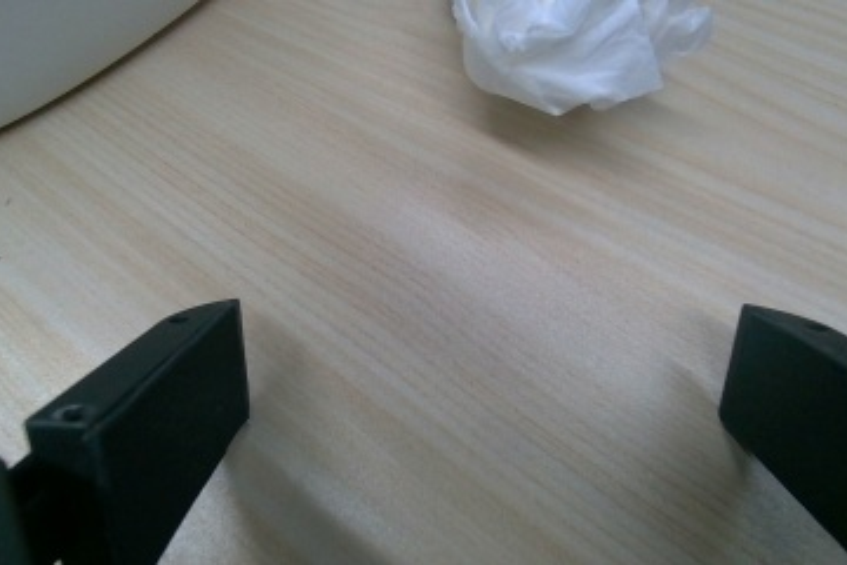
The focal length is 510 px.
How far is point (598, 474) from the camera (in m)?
0.09
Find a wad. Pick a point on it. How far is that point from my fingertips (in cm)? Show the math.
Where the fingertips would meet: pixel (472, 312), depth: about 11.2 cm
Wad: pixel (575, 45), depth: about 9.8 cm
Ahead = object depth - fingertip depth = 9.8 - 11.2 = -1.4 cm
Right of the fingertips: about 1.9 cm
Down from the fingertips: about -5.2 cm
Distance = sqrt(ahead^2 + right^2 + down^2) = sqrt((-1.4)^2 + 1.9^2 + (-5.2)^2) = 5.7 cm
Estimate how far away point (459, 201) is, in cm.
12.0
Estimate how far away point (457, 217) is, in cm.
11.8
